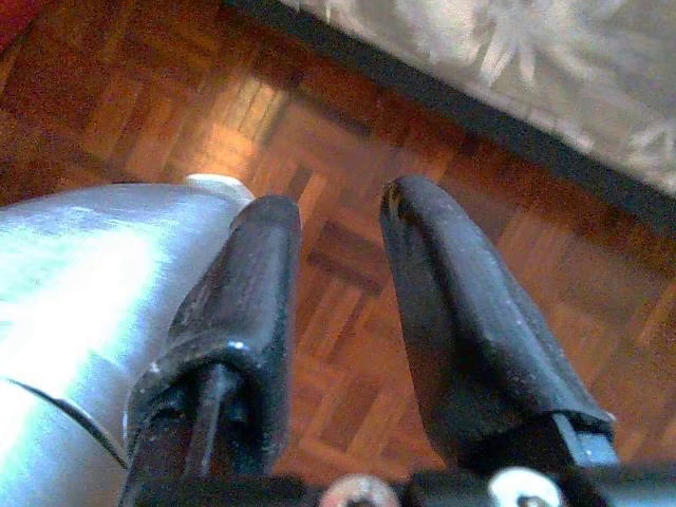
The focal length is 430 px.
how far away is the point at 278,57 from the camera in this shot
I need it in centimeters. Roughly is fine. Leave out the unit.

66

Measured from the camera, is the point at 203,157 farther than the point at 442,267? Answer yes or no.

Yes.

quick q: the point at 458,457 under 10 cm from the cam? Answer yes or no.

Yes.

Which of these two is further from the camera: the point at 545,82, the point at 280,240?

point at 545,82

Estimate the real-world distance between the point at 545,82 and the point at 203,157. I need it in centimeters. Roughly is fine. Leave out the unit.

48

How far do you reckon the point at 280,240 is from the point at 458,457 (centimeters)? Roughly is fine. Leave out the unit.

5

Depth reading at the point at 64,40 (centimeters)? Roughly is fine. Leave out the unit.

62

